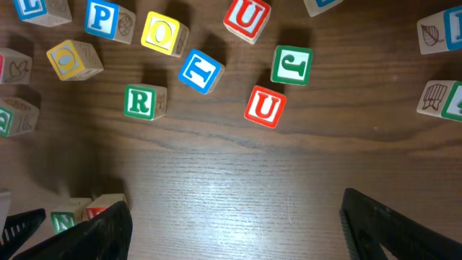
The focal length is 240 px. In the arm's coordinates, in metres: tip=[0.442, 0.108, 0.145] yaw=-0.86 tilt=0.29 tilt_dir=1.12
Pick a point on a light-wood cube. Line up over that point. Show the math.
Light-wood cube: at (15, 61)
Spot straight below the gripper: (246, 138)
Offset right in the picture ≈ -0.238 m
Offset up in the picture ≈ 0.079 m
Picture right, in the arm's axes = (cos(yaw), sin(yaw)) = (cos(-0.86), sin(-0.86)) = (0.652, -0.758)
Picture up, in the arm's axes = (-sin(yaw), cos(yaw)) = (0.758, 0.652)
Move = offset right × picture right + offset up × picture up = -0.238 × (0.652, -0.758) + 0.079 × (0.758, 0.652) = (-0.095, 0.232) m
New position = tip + move = (0.442, 0.108) + (-0.095, 0.232) = (0.347, 0.340) m
Length of the move = √((-0.095)² + 0.232²) = 0.251 m
Lined up to begin with (within 0.02 m)? 0.251 ≥ 0.02, so no
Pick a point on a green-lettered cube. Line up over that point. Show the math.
Green-lettered cube: at (292, 58)
Spot straight below the gripper: (246, 138)
Offset right in the picture ≈ 0.038 m
Offset up in the picture ≈ 0.077 m
Picture right, in the arm's axes = (cos(yaw), sin(yaw)) = (cos(-0.86), sin(-0.86)) = (0.652, -0.758)
Picture up, in the arm's axes = (-sin(yaw), cos(yaw)) = (0.758, 0.652)
Move = offset right × picture right + offset up × picture up = 0.038 × (0.652, -0.758) + 0.077 × (0.758, 0.652) = (0.083, 0.021) m
New position = tip + move = (0.442, 0.108) + (0.083, 0.021) = (0.525, 0.129) m
Length of the move = √(0.083² + 0.021²) = 0.086 m
Lined up to begin with (within 0.02 m)? 0.086 ≥ 0.02, so no
